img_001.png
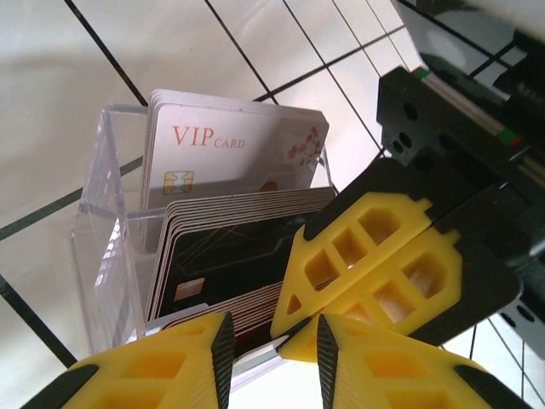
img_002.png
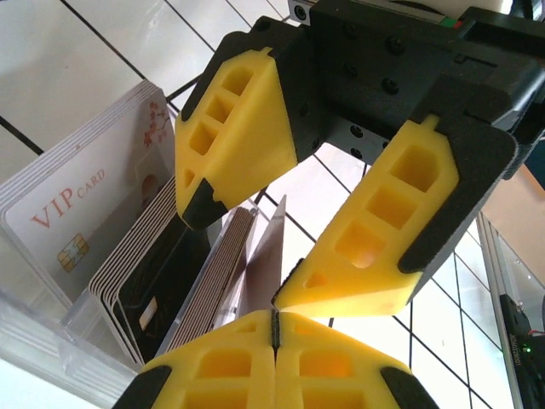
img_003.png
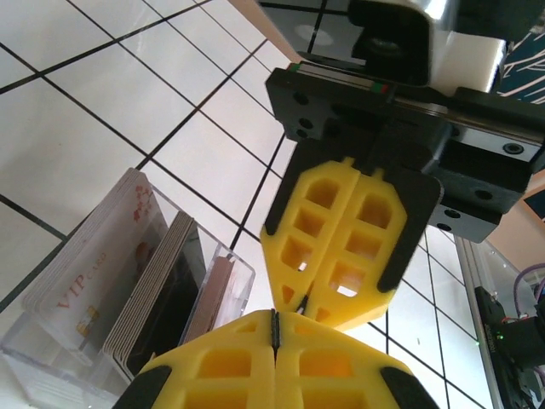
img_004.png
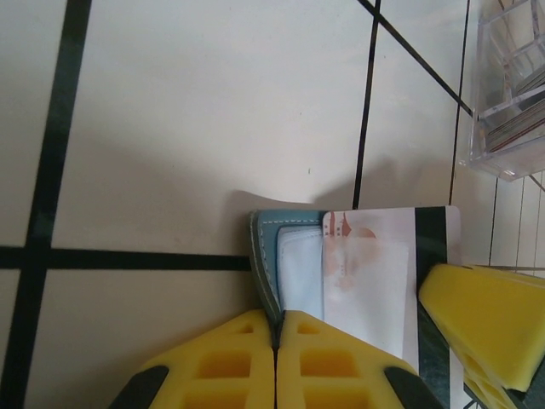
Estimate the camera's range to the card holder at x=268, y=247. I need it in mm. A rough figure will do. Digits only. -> 91
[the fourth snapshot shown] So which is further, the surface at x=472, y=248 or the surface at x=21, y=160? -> surface at x=472, y=248
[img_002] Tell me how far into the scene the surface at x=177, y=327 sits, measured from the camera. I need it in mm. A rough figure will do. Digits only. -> 125
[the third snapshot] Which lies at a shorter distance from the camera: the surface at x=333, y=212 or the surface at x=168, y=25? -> surface at x=333, y=212
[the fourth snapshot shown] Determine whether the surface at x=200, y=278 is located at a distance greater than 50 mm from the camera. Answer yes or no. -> yes
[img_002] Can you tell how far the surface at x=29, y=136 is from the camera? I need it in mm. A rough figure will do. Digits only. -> 173
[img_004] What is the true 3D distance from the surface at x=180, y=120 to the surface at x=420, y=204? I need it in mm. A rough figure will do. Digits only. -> 136
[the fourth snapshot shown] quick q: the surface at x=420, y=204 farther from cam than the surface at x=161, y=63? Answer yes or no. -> yes
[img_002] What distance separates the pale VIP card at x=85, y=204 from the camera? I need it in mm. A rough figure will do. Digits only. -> 114
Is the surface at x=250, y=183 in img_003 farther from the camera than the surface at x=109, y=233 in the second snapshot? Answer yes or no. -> yes
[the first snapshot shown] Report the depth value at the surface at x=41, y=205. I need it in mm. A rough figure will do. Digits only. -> 137
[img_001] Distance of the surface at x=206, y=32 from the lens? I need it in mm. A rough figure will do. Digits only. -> 233
